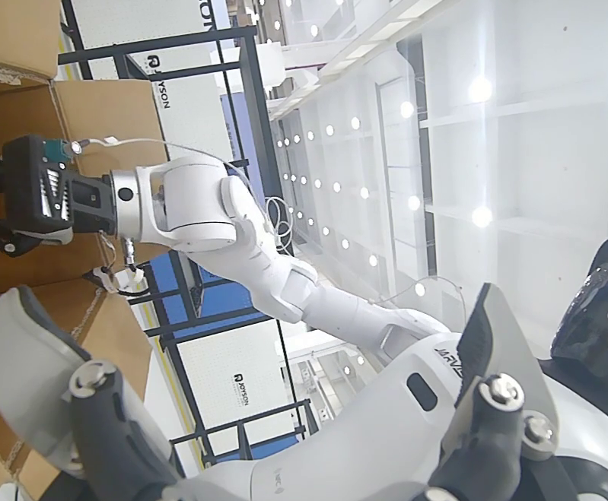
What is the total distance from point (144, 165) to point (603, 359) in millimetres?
660

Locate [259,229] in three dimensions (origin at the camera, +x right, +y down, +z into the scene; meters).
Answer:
(-0.054, -0.025, 0.442)

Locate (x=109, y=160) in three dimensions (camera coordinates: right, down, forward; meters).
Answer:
(-0.238, -0.110, 0.447)

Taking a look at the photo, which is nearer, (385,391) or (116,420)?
(116,420)

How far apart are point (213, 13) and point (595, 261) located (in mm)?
3165

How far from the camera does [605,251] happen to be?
52.2 centimetres

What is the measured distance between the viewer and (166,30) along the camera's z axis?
277.5 centimetres

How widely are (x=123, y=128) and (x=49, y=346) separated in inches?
17.40

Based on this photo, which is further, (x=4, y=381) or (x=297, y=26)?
(x=297, y=26)

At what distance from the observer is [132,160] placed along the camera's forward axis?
0.474 metres

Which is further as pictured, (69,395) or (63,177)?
(63,177)

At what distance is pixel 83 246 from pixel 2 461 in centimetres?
30.1

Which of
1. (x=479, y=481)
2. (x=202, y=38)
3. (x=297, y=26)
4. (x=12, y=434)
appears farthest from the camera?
(x=297, y=26)

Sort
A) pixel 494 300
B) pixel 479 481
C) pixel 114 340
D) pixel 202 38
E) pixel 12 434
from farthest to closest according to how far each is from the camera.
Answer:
pixel 202 38, pixel 114 340, pixel 12 434, pixel 494 300, pixel 479 481

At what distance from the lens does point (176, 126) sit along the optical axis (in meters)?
2.987

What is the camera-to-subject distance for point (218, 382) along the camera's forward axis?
11.752 ft

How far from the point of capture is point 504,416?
73mm

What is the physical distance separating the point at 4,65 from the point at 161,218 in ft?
0.570

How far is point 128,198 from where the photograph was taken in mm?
354

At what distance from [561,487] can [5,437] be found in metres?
0.283

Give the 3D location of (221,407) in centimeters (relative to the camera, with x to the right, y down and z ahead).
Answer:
(-85.0, 162.4, 365.5)

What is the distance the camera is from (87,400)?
7.6 centimetres

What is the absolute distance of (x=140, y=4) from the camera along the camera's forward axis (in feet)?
8.825
